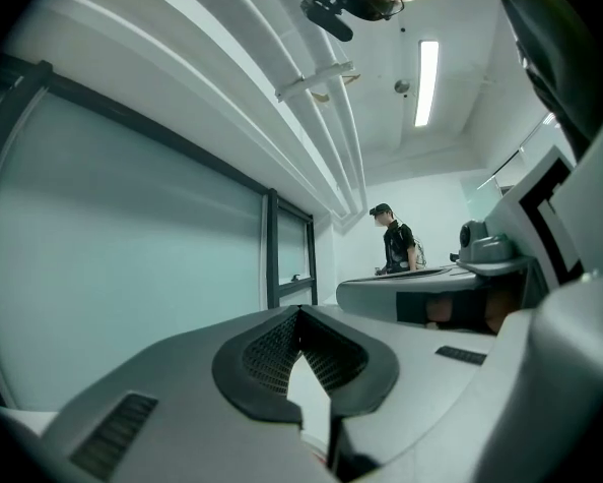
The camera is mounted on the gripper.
Question: Find out if pixel (332, 268) is farther than 2.9 meters from the camera
(yes/no)
Answer: no

Question: the depth at pixel (261, 234) in m?
Answer: 1.2 meters.

Question: how far pixel (437, 184) from pixel (343, 240)
Report lengths in m.
Answer: About 2.0 meters.

Question: Please report the distance between the lens and pixel (202, 126). Report lengths in m.
Answer: Roughly 0.6 meters.

